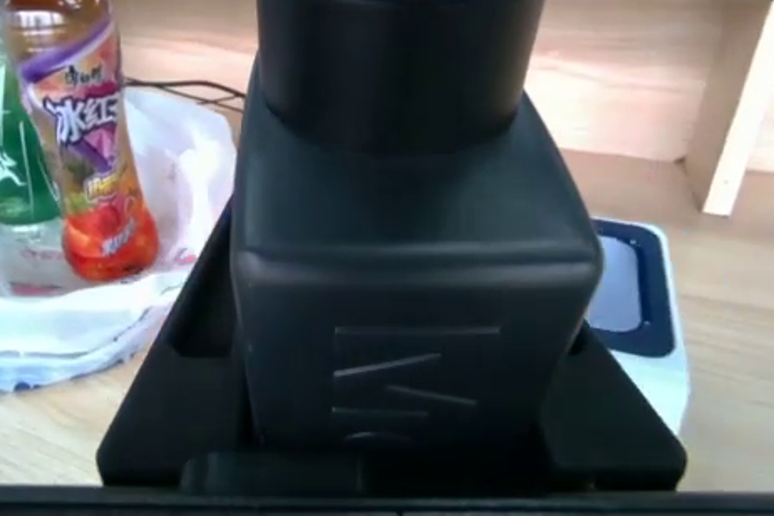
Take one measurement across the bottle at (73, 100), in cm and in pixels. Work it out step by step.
Real span: about 5.2 cm
Opposite edges: (31, 112), (121, 88)
Span in the image = sqrt((121 - 31)^2 + (112 - 88)^2) = 93 px
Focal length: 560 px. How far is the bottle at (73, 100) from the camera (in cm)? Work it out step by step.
Distance from the camera = focal length * real span / span in the image = 560 * 5.2 / 93 = 31.3 cm
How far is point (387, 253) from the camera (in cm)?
5.3
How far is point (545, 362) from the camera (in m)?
0.06
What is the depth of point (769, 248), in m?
0.39
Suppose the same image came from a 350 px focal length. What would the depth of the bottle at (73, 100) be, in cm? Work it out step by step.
Distance from the camera = focal length * real span / span in the image = 350 * 5.2 / 93 = 19.6 cm
